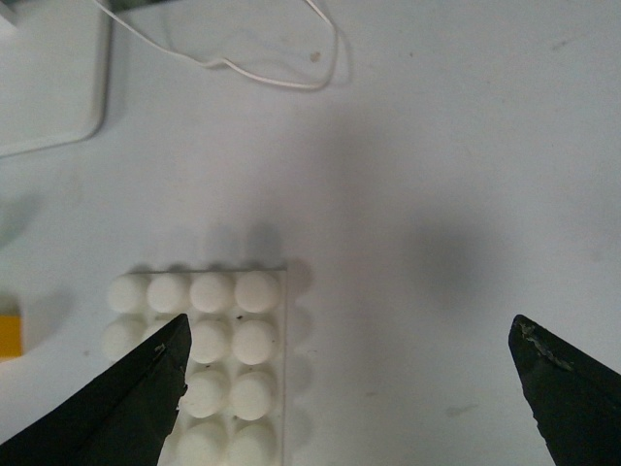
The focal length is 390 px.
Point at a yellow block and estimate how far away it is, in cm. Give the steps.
Pixel: (10, 322)
Opposite edges: (11, 316), (11, 358)
Apparent size = 358 - 316 = 42 px
Real size ≈ 3.1 cm
Depth = focal length × real size / apparent size = 390 × 3.1 / 42 = 28.8 cm
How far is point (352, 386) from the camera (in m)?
0.240
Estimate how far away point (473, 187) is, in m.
0.256
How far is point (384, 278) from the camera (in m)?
0.253
